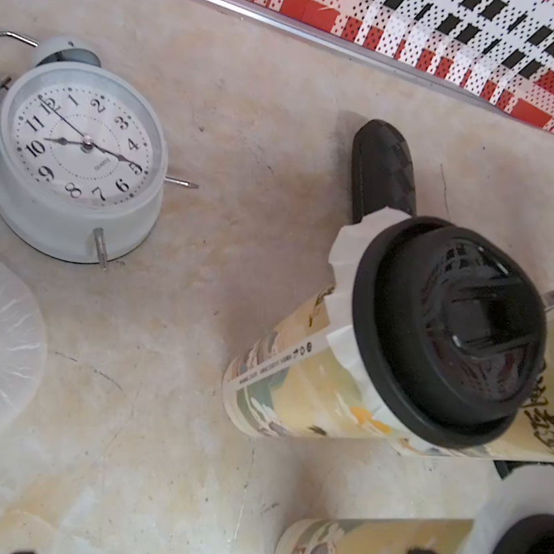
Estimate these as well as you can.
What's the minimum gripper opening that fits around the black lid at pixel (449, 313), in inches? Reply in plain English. The true width of the black lid at pixel (449, 313) is 3.1 in.
